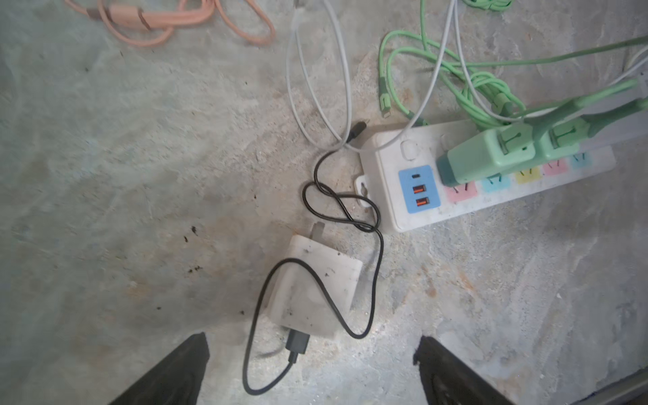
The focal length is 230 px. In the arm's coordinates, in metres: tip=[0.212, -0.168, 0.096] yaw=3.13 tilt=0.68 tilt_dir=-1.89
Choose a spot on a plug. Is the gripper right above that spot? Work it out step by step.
Plug: at (312, 280)
Where the gripper would land: (289, 313)
Offset right in the picture: about 0.016 m
Offset up in the picture: about 0.019 m
Picture right, in the arm's axes = (cos(yaw), sin(yaw)) = (cos(3.13), sin(3.13)) = (-1.000, 0.012)
Picture up, in the arm's axes = (-sin(yaw), cos(yaw)) = (-0.012, -1.000)
Move = offset right * picture right + offset up * picture up = 0.016 * (-1.000, 0.012) + 0.019 * (-0.012, -1.000) = (-0.016, -0.019) m
Target = tip + move = (0.212, -0.168) + (-0.016, -0.019) = (0.196, -0.187) m
Length of the move = sqrt((-0.016)^2 + (-0.019)^2) = 0.025 m
Lined up (within 0.02 m)? 0.025 >= 0.02, so no
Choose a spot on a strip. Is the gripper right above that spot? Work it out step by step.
Strip: at (385, 210)
Where the gripper would land: (289, 313)
Offset right in the picture: about 0.079 m
Offset up in the picture: about 0.069 m
Picture right, in the arm's axes = (cos(yaw), sin(yaw)) = (cos(3.13), sin(3.13)) = (-1.000, 0.012)
Picture up, in the arm's axes = (-sin(yaw), cos(yaw)) = (-0.012, -1.000)
Move = offset right * picture right + offset up * picture up = 0.079 * (-1.000, 0.012) + 0.069 * (-0.012, -1.000) = (-0.080, -0.068) m
Target = tip + move = (0.212, -0.168) + (-0.080, -0.068) = (0.132, -0.236) m
Length of the move = sqrt((-0.080)^2 + (-0.068)^2) = 0.105 m
Lined up (within 0.02 m)? 0.105 >= 0.02, so no
